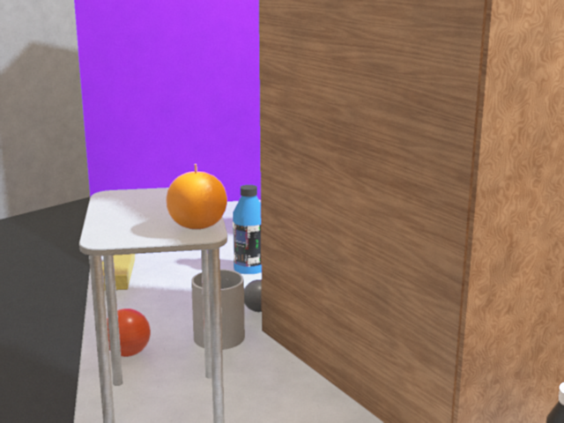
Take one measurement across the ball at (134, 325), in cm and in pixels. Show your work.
Real size ≈ 6.0 cm
Edges: (133, 309), (136, 353)
Size in pixels = √((136 − 133)² + (353 − 309)²) = 44 px
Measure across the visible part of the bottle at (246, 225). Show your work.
Real size ≈ 15.8 cm
Edges: (246, 184), (246, 274)
Size in pixels = 274 − 184 = 90 px
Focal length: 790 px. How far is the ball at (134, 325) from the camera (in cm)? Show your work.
Distance from the camera = focal length × real size ÷ size in pixels = 790 × 6.0 ÷ 44 = 107.7 cm
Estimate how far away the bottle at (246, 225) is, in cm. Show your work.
Distance from the camera = focal length × real size ÷ size in pixels = 790 × 15.8 ÷ 90 = 138.7 cm
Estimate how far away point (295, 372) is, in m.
1.060
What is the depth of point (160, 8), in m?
1.603
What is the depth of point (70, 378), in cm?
272.3
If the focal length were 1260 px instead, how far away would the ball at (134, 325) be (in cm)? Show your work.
Distance from the camera = focal length × real size ÷ size in pixels = 1260 × 6.0 ÷ 44 = 171.8 cm
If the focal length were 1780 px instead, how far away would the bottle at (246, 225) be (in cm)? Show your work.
Distance from the camera = focal length × real size ÷ size in pixels = 1780 × 15.8 ÷ 90 = 312.5 cm
